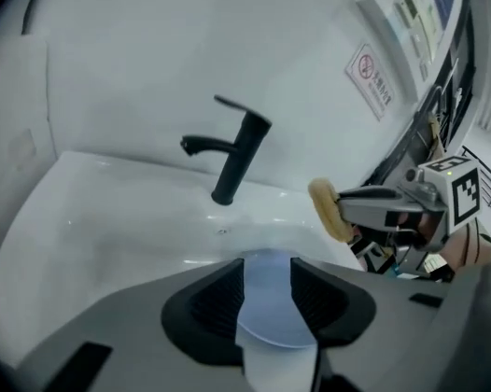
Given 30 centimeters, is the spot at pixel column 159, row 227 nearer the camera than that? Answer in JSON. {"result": true}
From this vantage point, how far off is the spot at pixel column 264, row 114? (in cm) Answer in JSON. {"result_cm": 26.4}
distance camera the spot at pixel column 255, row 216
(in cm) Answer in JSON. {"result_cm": 30.2}
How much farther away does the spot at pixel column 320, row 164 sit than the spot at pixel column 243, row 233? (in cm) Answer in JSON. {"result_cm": 9.6}
